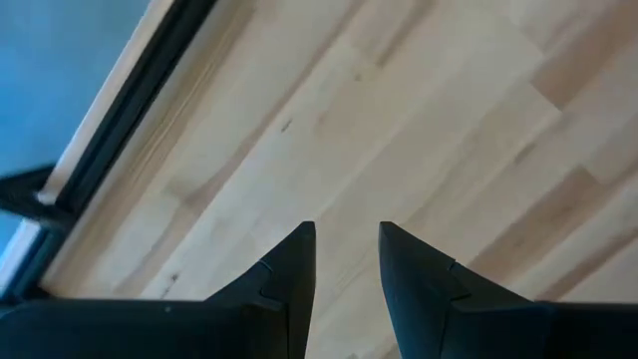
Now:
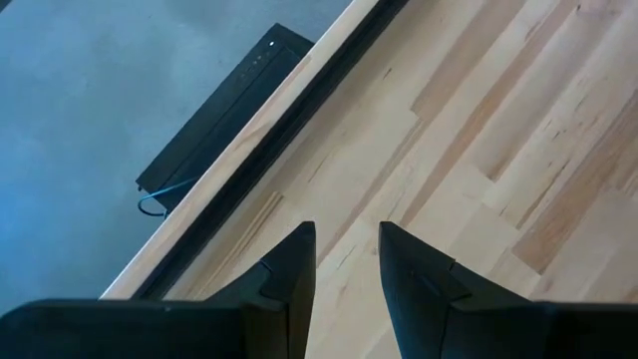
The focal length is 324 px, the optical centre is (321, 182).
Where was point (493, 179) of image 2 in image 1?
out of view
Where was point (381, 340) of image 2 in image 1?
[361, 175]
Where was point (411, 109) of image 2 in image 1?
out of view
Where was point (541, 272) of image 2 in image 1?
[562, 107]
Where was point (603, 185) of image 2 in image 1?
out of view
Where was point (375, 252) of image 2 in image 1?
[359, 78]
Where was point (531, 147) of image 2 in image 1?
out of view
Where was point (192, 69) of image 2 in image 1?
out of view
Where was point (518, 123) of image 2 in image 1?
out of view
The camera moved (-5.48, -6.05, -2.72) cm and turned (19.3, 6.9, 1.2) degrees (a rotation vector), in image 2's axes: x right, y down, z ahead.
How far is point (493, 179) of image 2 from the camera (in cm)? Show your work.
Same point in image 1: out of view, so can't triangulate
Depth by eye ≈ 32.2 cm
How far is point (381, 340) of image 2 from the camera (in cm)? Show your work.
Same point in image 1: (361, 175)
Lens distortion: small
With the camera's turn undone = (361, 175) rotated by (-19.3, -6.9, -1.2) degrees = (323, 287)
Parallax in x = 323 - 381 = -58 px
Pixels from centre = 323 - 321 = 2 px
Depth = (focal length * move right - pixels from centre * move ahead) / parallax = (324 * (-5.48) - 2 * (-2.72)) / (-58) = (-1775.52 - (-5.44)) / (-58) = -1770.08 / (-58) = 30.5 cm
